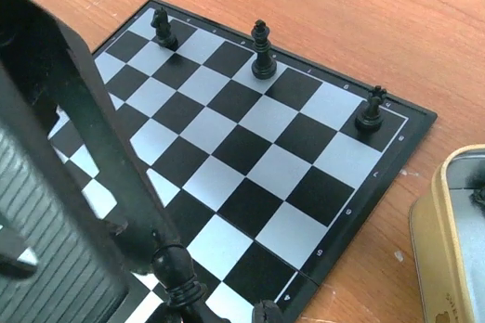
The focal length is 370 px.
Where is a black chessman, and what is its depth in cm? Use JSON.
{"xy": [264, 67], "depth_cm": 27.4}
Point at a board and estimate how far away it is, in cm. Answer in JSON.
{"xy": [268, 180], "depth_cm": 24.3}
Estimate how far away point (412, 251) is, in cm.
22.0
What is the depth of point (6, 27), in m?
0.101
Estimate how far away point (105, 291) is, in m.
0.064
